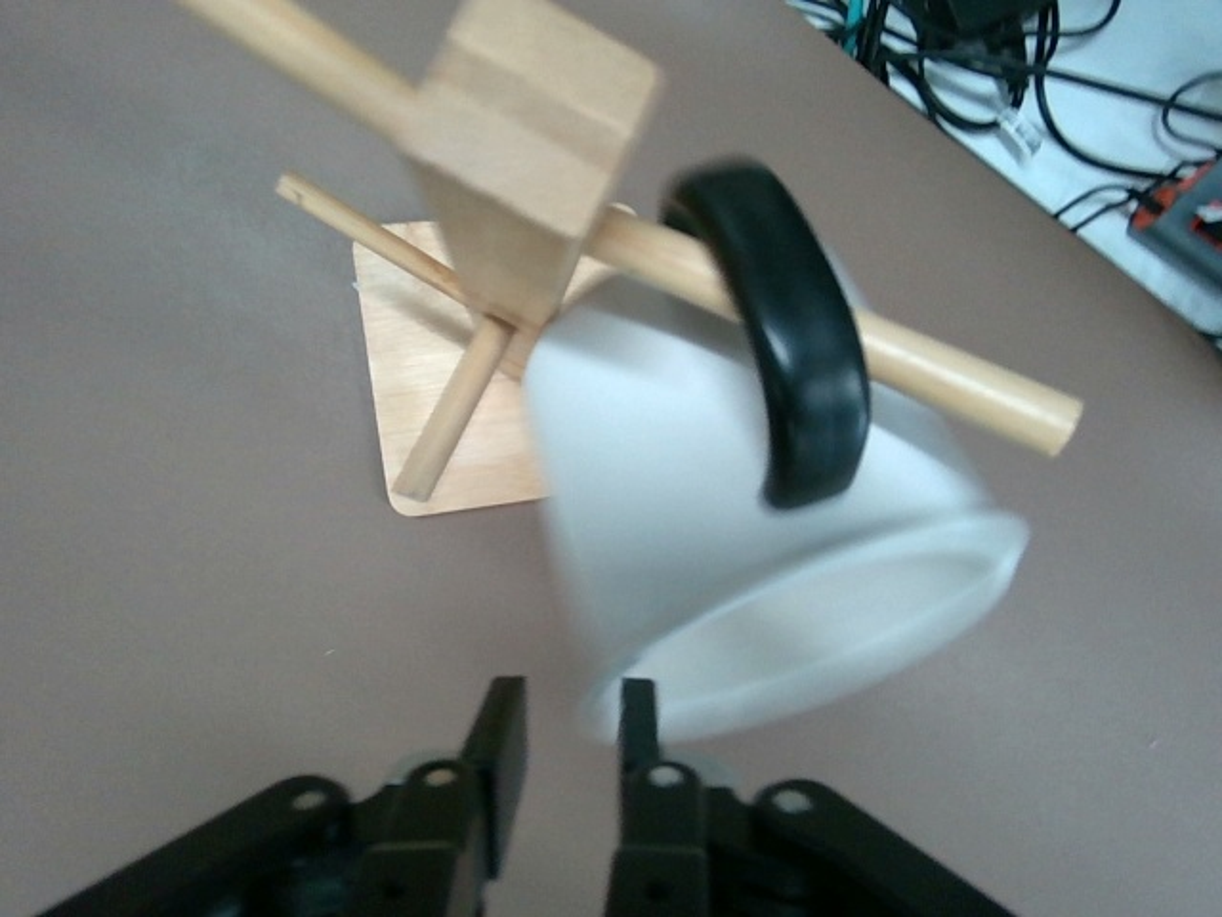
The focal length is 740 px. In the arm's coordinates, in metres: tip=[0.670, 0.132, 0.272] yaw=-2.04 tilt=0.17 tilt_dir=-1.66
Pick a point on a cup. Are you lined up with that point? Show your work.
Cup: pixel (764, 554)
Where the gripper would land: (528, 561)
Error right in the image ≈ 0.035 m
Error up in the image ≈ 0.046 m
Image right, in the arm's axes = (cos(yaw), sin(yaw)) = (cos(-2.04), sin(-2.04)) = (-0.452, -0.892)
Image up, in the arm's axes = (-sin(yaw), cos(yaw)) = (0.892, -0.452)
Move = error right * image right + error up * image up = 0.035 * (-0.452, -0.892) + 0.046 * (0.892, -0.452) = (0.025, -0.052) m
New position = tip + move = (0.670, 0.132) + (0.025, -0.052) = (0.695, 0.080) m
Length of the move = sqrt(0.025^2 + (-0.052)^2) = 0.058 m
Lined up (within 0.02 m)? 0.058 >= 0.02, so no
